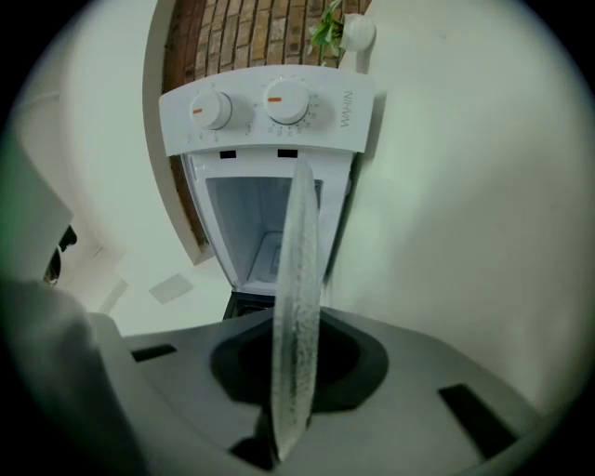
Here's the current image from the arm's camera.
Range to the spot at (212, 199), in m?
about 0.203 metres
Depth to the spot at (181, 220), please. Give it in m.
about 0.563 metres
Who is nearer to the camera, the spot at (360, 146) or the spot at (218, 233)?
the spot at (360, 146)
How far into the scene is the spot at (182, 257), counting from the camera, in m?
about 0.622 metres
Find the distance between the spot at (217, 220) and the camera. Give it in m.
about 0.224 metres
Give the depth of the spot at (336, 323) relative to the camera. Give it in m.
about 0.073 metres
